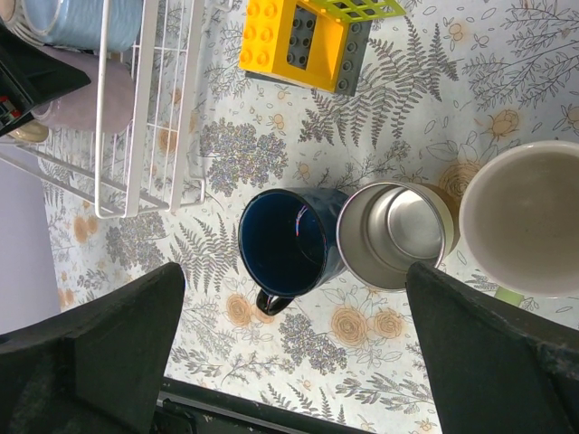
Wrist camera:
If this image were mirrored top-to-bottom, would the navy mug then be to the left or right of the tan cup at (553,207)?
[A] left
[B] right
[A] left
Drag the tan cup horizontally toward the nearest side edge of the frame. Which of its sides is at the front, left or right?
[A] left
[B] right
[B] right
